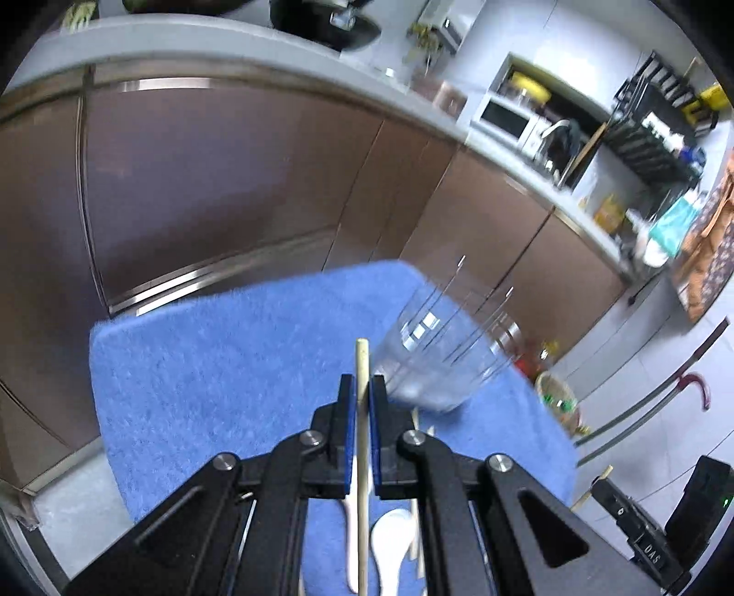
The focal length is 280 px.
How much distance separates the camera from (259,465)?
0.232 feet

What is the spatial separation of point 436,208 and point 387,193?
1.389 feet

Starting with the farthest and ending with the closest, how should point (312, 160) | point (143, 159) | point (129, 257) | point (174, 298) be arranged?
point (312, 160) > point (174, 298) > point (129, 257) > point (143, 159)

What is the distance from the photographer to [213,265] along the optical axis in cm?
43.4

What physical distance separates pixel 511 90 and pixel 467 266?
1145 mm

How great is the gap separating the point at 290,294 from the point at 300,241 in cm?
24.9

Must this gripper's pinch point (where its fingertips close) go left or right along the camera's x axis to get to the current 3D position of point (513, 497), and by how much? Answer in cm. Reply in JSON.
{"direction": "right", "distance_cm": 3.8}

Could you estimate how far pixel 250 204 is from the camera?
16.56 inches

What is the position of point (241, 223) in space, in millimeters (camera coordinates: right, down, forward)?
(-208, -145, 431)

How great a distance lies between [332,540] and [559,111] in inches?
80.06

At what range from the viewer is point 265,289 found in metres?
0.387

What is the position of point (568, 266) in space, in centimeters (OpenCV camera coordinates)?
(79.9, -16.6, 87.6)

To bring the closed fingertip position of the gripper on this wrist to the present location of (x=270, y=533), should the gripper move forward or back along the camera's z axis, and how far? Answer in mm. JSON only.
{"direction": "back", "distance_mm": 87}

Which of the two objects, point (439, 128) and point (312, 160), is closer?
point (312, 160)

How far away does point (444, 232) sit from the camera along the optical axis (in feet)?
3.765

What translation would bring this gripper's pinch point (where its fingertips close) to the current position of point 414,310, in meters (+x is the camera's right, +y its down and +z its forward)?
(0.055, -0.033, 0.166)

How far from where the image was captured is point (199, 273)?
41.3 cm

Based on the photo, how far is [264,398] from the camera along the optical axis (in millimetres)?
276

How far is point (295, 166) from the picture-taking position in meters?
0.439

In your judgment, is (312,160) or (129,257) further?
(312,160)

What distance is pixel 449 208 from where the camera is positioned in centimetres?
108.7

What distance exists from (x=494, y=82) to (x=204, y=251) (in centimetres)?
172.8

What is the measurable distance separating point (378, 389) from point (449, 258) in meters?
1.156

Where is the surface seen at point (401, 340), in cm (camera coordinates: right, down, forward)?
(4.0, 3.4, 29.4)

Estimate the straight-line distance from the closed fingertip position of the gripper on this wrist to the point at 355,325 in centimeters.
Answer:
27.9

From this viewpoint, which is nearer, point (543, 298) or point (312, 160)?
point (312, 160)

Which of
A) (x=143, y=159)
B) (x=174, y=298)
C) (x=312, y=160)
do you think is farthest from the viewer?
(x=312, y=160)
